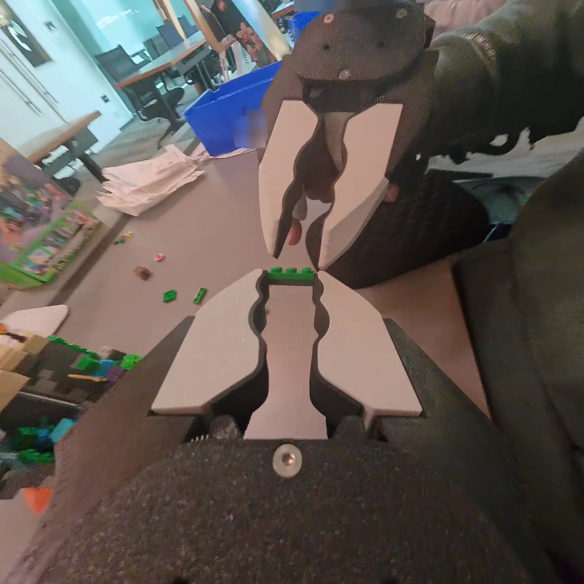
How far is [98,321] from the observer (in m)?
0.352

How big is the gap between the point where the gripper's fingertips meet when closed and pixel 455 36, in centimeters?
22.8

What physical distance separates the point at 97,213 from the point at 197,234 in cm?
40.6

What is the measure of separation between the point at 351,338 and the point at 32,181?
26.76 inches

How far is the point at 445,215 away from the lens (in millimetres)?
250

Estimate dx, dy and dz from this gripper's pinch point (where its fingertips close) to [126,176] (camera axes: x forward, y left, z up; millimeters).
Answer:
(446, 396, 268)

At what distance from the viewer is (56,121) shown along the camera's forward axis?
397.7 cm

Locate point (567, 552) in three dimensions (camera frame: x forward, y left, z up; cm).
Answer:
(11.8, -13.3, -12.5)

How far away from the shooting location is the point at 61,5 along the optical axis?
13.023 ft

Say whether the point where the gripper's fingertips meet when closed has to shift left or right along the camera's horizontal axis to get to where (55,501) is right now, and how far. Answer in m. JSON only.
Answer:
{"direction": "left", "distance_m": 0.043}

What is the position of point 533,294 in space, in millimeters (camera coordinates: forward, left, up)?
(153, -151, -2)

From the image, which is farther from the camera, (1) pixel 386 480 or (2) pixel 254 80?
(2) pixel 254 80

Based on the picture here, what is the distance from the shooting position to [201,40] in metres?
2.942

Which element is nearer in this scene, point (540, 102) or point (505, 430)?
point (505, 430)

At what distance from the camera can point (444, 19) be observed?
21.39 inches

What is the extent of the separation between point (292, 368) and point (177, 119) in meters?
3.629

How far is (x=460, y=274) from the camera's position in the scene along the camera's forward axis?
0.734 ft

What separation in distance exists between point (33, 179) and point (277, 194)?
1.999ft

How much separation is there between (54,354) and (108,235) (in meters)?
0.370

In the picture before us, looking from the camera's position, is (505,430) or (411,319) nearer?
(505,430)

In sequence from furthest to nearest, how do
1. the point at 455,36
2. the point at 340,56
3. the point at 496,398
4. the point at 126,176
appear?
the point at 126,176
the point at 455,36
the point at 496,398
the point at 340,56

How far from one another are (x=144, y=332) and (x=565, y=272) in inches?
15.37

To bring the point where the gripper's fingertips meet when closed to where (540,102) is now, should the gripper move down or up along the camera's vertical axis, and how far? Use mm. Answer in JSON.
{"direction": "up", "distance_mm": 149}

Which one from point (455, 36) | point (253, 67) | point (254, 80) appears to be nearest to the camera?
point (455, 36)

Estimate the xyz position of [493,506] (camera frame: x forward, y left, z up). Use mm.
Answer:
(47, -38, -41)

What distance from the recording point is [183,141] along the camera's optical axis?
2.678 ft

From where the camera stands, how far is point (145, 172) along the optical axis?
59.0 centimetres
